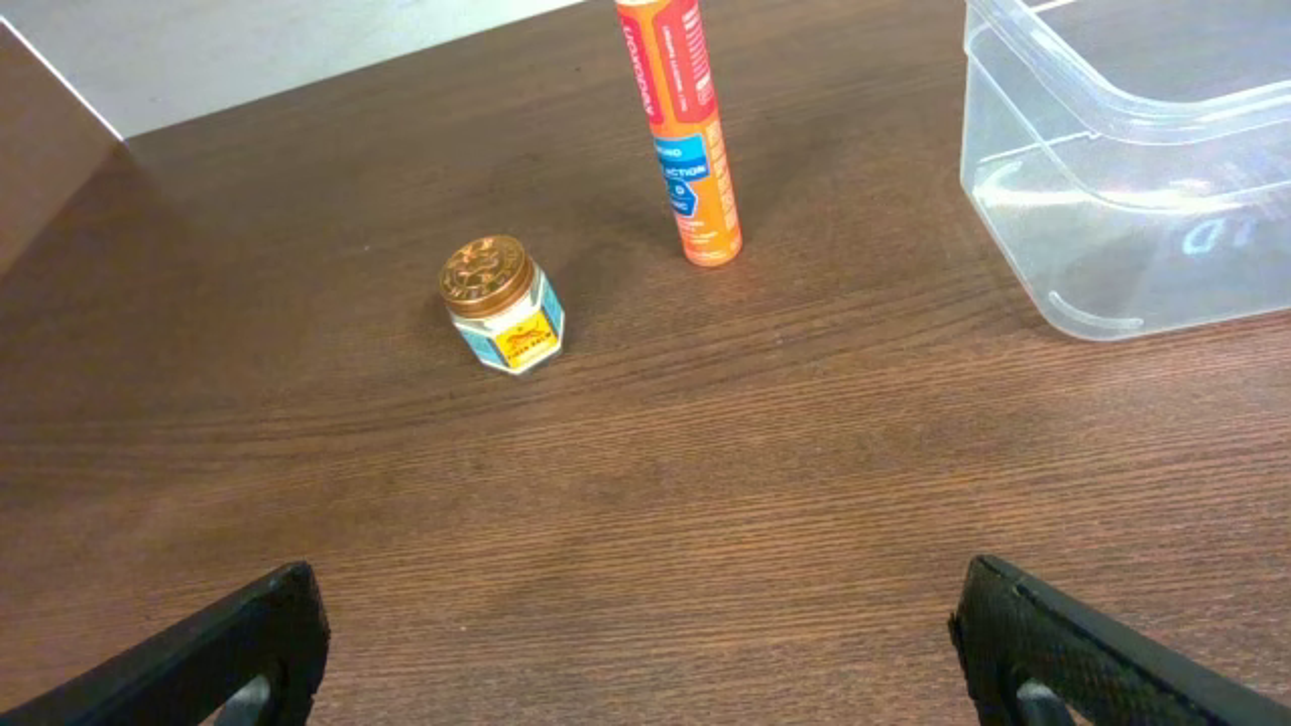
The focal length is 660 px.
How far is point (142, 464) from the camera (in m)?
0.324
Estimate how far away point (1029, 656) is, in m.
0.078
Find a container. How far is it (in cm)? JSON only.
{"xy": [1130, 192], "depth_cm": 18.0}
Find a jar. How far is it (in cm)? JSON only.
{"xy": [501, 303], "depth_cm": 26.3}
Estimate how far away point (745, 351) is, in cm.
27.1
